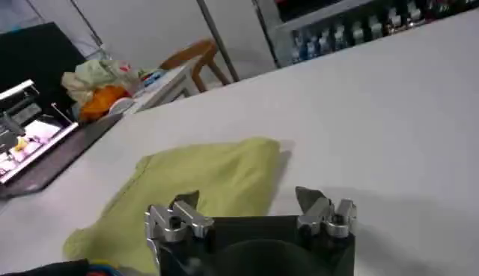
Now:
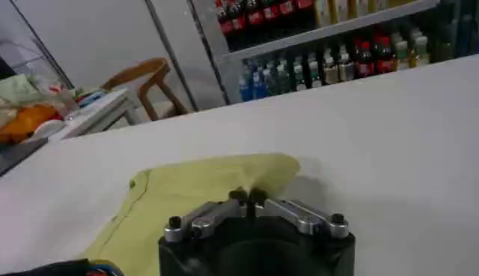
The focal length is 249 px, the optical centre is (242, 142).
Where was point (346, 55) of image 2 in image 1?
[416, 12]
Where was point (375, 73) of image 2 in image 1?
hidden
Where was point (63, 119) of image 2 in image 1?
[131, 97]
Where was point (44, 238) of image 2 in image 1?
[151, 185]
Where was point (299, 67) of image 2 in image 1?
[360, 31]
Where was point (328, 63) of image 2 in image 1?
[394, 23]
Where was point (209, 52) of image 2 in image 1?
[263, 25]
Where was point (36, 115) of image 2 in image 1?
[108, 95]
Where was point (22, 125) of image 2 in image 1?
[97, 105]
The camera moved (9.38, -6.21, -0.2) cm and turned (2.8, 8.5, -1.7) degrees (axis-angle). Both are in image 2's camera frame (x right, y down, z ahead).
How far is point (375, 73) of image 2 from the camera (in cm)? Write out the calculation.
In image 1: hidden, so can't triangulate
Estimated depth ≈ 109.0 cm
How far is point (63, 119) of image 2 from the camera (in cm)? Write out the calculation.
In image 1: (131, 97)
Lens distortion: small
Corrected for the turn = (131, 97) rotated by (-2.8, -8.5, 1.7) degrees = (86, 102)
Parallax in x = 86 - 63 = 23 px
Pixels from centre = 86 - 242 = -156 px
Depth = (focal length · move right - pixels from centre · move ahead) / parallax = (249 · 9.38 - (-156) · (-0.2)) / 23 = (2335.62 - 31.2) / 23 = 2304.42 / 23 = 100.2 cm
